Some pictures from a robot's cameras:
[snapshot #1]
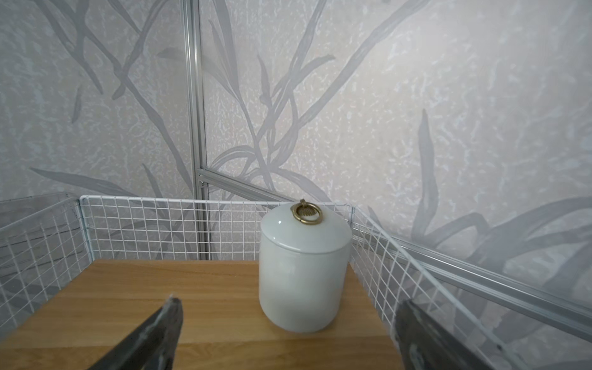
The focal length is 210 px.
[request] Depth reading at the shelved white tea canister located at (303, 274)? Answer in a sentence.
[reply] The distance from the camera to the shelved white tea canister located at (303, 274) is 14.8 centimeters.
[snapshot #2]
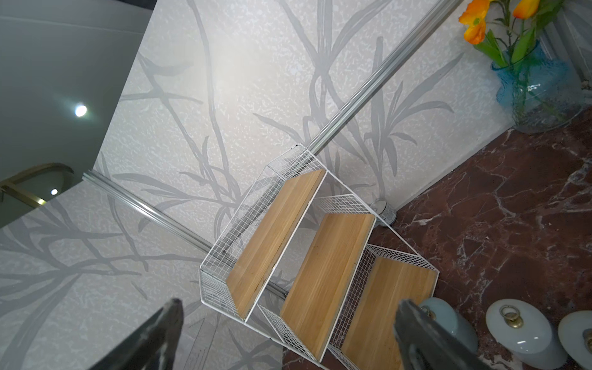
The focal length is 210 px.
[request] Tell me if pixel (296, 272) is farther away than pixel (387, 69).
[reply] Yes.
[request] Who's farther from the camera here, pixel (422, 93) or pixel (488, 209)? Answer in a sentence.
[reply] Seen from the camera, of pixel (422, 93) and pixel (488, 209) the further one is pixel (422, 93).
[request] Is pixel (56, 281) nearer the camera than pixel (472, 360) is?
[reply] No.
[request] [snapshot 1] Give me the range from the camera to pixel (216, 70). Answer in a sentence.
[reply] Measured from the camera, pixel (216, 70) is 54.9 centimeters away.
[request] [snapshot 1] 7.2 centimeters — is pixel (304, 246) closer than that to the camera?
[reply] No.
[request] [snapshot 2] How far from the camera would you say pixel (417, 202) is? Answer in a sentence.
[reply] From the lens, pixel (417, 202) is about 74.4 centimeters away.
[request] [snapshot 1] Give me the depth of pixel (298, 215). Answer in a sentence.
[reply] The camera sees pixel (298, 215) at a depth of 16.4 centimeters.
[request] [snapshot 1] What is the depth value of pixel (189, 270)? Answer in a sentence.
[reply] The depth of pixel (189, 270) is 22.5 centimeters.
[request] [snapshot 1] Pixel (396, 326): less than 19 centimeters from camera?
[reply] Yes.
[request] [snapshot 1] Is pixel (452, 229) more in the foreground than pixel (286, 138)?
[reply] Yes.
